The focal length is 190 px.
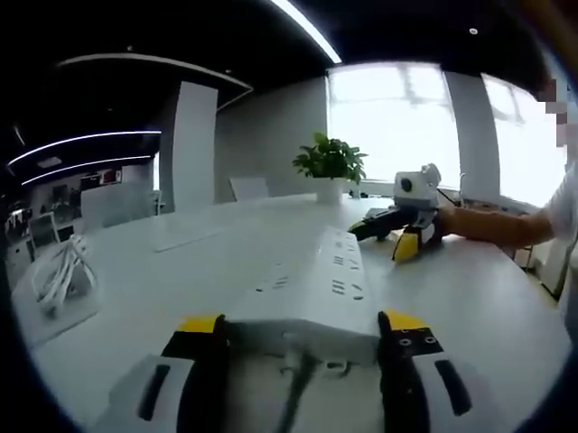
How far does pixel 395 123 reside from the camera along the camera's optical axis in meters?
2.008

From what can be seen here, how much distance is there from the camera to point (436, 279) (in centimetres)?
16.8

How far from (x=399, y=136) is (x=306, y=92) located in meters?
1.497

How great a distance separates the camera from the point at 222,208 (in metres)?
0.771

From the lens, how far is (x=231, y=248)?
290 mm

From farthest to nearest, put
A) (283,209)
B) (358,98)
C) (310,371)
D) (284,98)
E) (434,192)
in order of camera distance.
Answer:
(284,98)
(358,98)
(283,209)
(434,192)
(310,371)

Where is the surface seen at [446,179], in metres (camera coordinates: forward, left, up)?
(1.819, -1.900, 0.559)

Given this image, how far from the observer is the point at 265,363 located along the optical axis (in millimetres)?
81

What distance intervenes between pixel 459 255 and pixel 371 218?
0.559 ft

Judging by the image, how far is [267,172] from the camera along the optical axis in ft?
9.498

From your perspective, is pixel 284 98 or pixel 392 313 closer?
pixel 392 313

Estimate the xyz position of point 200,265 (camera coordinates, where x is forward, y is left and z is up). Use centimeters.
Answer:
(22.2, 12.5, -5.4)

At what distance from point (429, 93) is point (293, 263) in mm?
2921

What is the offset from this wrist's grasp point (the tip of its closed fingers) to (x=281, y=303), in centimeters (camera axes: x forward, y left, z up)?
(-2.6, 0.6, 0.7)

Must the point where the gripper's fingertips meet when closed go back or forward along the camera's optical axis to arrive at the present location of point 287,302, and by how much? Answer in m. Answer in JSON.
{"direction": "back", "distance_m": 0.026}

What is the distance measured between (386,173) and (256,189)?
5.595ft

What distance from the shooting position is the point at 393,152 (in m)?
2.121

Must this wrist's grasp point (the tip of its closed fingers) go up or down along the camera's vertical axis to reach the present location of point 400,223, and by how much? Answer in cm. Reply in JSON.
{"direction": "up", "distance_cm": 5.2}

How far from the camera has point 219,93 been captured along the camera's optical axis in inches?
101.00

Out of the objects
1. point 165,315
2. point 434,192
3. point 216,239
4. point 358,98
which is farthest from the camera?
point 358,98

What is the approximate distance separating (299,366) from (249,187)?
1457 millimetres

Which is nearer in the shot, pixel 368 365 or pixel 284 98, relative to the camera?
pixel 368 365

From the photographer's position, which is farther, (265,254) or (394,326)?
(265,254)

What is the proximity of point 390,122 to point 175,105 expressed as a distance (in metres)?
2.813

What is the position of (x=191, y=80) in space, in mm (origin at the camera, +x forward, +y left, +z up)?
(1745, 1439, 1957)

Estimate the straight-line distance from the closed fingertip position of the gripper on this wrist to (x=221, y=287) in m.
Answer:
0.090

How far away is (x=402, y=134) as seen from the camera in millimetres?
2002
